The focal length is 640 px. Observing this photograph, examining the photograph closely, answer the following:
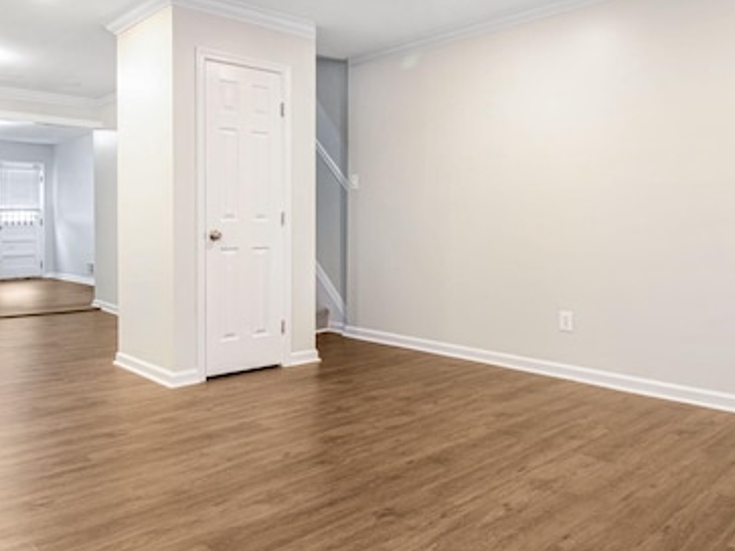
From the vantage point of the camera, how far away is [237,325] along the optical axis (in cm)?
441

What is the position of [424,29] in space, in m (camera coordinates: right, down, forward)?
(0.42, -1.87, 4.91)

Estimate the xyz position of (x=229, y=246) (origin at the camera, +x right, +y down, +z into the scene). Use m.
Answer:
(-0.95, -0.20, 4.34)

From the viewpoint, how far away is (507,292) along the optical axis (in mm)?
4750

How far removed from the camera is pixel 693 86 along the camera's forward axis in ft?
12.5

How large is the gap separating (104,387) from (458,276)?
8.85ft

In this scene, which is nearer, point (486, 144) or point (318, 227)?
point (486, 144)

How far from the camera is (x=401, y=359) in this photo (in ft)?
16.3

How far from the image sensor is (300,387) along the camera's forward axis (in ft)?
13.3

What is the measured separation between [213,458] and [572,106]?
319 cm

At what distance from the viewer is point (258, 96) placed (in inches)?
174

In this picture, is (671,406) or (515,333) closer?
(671,406)

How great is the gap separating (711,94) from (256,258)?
296 cm

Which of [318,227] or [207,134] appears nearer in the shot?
[207,134]

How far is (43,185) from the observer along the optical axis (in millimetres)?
11454

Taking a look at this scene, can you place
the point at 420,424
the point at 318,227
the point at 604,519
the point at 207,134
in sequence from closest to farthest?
the point at 604,519 < the point at 420,424 < the point at 207,134 < the point at 318,227

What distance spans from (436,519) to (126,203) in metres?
3.29

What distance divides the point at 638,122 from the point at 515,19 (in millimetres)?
1180

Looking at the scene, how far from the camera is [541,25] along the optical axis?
14.7 ft

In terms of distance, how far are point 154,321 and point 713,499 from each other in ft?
10.8

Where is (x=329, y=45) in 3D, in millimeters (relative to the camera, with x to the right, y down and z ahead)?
(-329, -1900, 5298)

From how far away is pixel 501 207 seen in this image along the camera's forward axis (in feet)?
15.6

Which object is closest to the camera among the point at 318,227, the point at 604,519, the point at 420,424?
the point at 604,519
